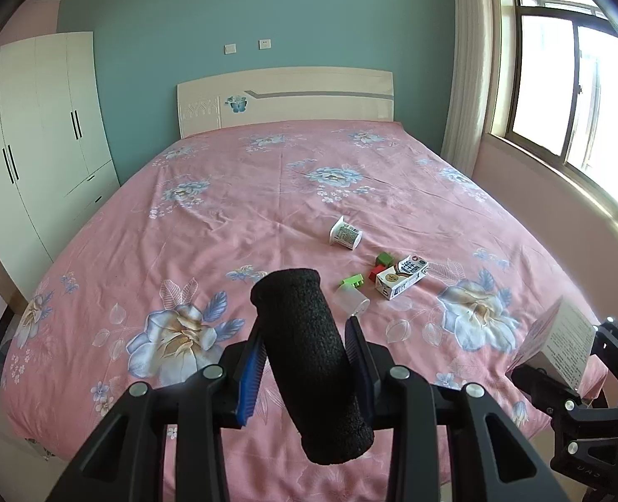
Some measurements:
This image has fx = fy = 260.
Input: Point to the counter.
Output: I can't see the counter here.
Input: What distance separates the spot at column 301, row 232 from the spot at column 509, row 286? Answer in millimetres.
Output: 573 millimeters
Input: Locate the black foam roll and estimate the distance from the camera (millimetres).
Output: column 306, row 359, 88 millimeters
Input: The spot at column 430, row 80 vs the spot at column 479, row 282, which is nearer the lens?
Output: the spot at column 479, row 282
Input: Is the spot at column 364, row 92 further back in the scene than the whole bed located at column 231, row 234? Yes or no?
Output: yes
